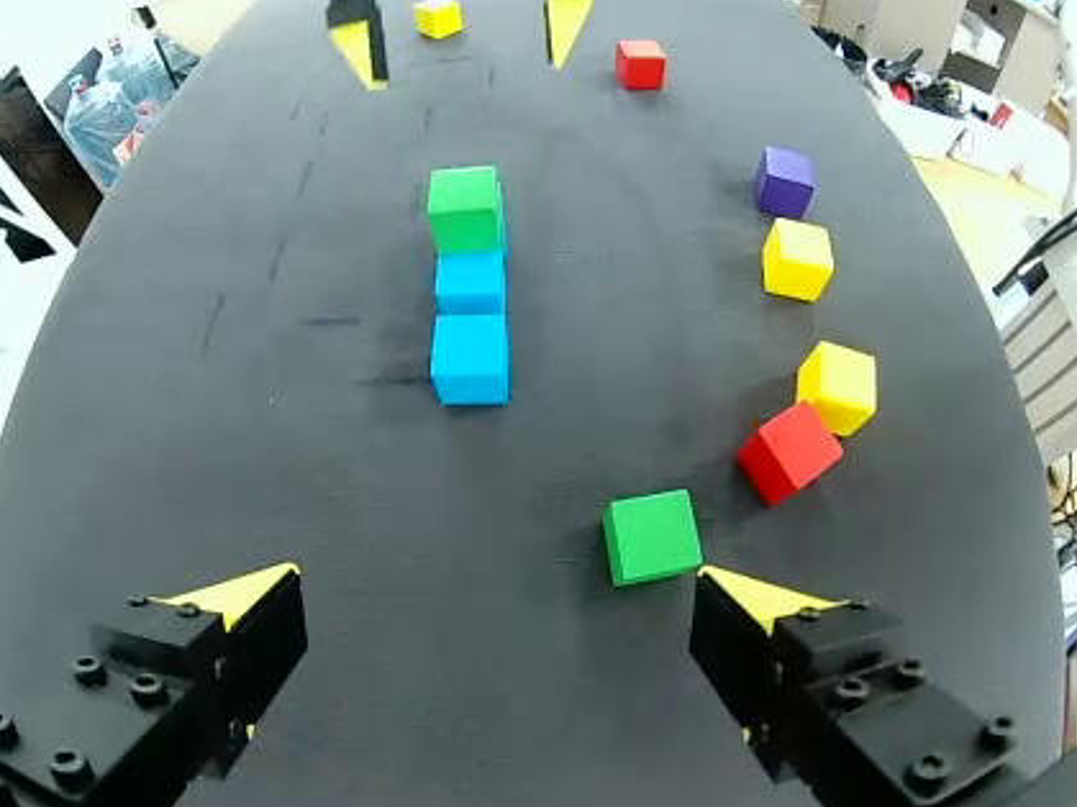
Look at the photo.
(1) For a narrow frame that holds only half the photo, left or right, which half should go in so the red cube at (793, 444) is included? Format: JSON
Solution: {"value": "right"}
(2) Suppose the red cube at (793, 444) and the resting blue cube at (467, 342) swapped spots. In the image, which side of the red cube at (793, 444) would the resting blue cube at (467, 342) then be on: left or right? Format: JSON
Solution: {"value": "right"}
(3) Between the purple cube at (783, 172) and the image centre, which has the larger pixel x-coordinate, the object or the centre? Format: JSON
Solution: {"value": "the object"}
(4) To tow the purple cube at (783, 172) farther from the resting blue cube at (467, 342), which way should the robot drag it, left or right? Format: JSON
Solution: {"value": "right"}
